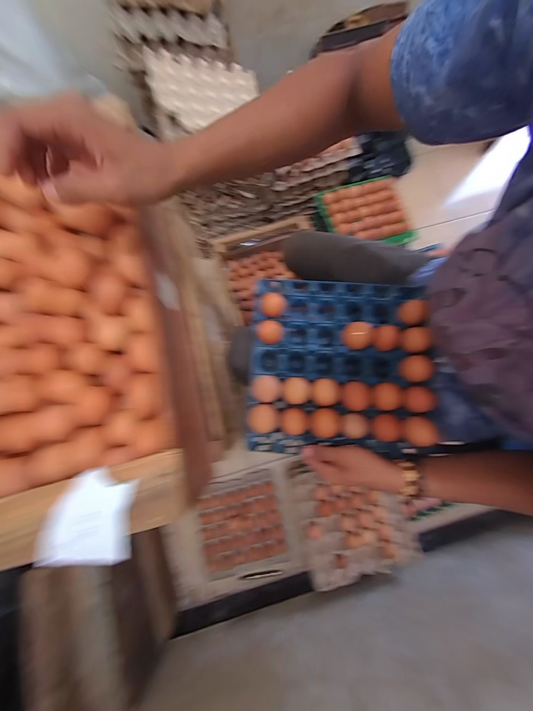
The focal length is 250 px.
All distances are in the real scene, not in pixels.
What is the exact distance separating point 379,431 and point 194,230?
3.196 feet

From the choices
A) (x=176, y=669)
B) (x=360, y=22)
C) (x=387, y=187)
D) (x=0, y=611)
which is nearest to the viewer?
(x=0, y=611)

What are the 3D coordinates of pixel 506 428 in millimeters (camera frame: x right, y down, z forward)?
(321, 97, 330)

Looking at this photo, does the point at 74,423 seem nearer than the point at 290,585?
Yes

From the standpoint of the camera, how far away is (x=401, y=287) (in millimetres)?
421

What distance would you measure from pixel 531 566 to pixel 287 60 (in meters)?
1.995

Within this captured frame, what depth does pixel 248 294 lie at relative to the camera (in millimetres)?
1011

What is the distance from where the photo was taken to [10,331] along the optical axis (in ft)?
1.059

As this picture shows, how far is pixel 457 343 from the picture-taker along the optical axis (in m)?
0.289

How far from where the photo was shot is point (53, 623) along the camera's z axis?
449 mm

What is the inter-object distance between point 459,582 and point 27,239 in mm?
1156

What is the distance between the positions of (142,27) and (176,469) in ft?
3.717

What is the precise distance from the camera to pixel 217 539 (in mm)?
846

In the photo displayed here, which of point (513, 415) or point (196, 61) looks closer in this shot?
point (513, 415)

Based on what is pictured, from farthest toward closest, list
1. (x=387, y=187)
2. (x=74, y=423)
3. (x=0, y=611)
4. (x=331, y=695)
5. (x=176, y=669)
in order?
(x=387, y=187) > (x=176, y=669) > (x=331, y=695) > (x=0, y=611) > (x=74, y=423)

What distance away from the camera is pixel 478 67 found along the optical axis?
17.5 centimetres

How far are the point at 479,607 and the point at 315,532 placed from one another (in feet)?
1.254

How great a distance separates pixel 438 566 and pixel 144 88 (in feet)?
5.583

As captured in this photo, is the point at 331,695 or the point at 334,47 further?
the point at 334,47

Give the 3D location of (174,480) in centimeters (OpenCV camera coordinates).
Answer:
(-8.6, 11.7, 23.0)

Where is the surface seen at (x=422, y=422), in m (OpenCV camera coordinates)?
(0.229, 0.099, 0.362)

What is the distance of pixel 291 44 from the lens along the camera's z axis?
1.064m

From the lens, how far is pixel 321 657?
583 mm
